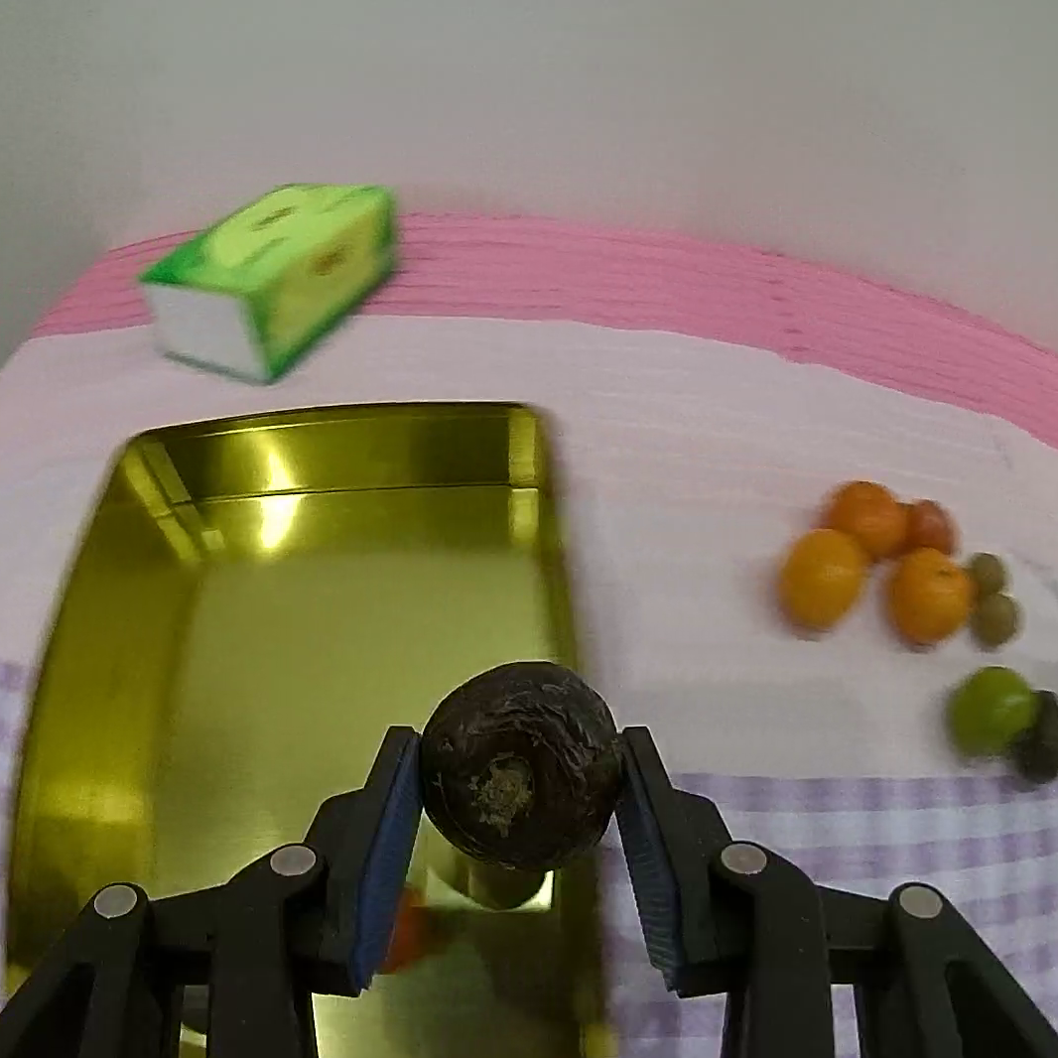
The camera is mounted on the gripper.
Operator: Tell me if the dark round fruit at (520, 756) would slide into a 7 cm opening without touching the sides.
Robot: Yes
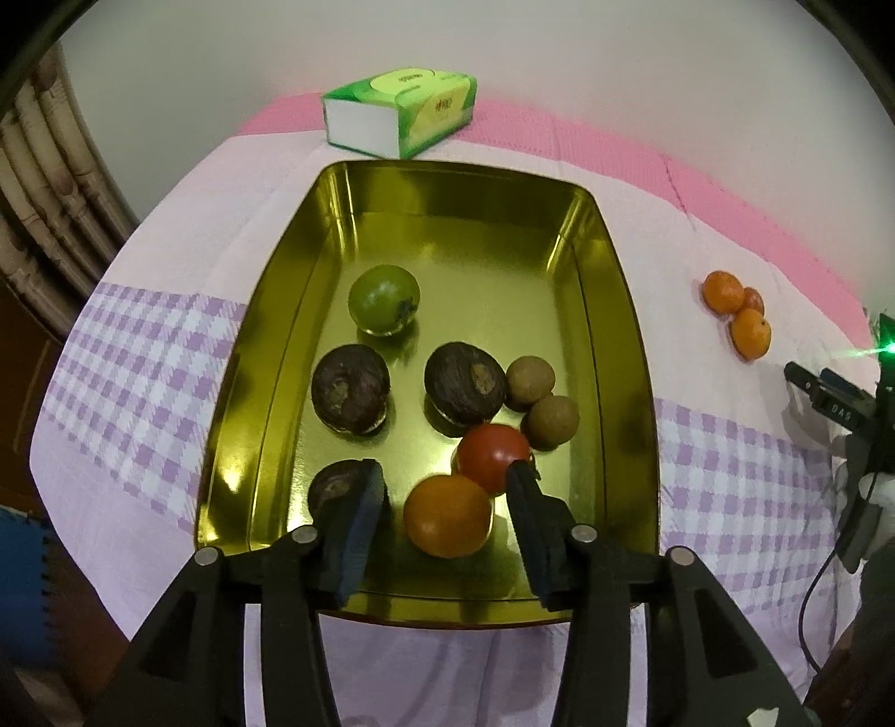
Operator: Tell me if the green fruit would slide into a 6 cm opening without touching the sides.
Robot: Yes
